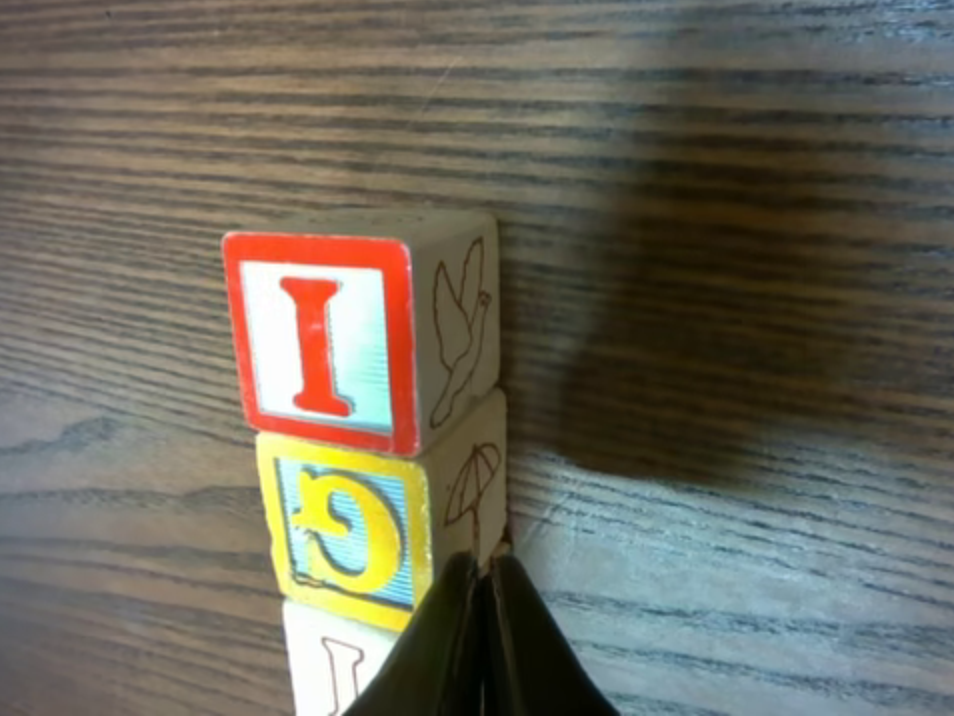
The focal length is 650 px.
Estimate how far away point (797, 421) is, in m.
0.10
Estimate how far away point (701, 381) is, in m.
0.10
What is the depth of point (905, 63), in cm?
7.9
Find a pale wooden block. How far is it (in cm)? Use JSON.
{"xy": [367, 307], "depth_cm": 8.3}
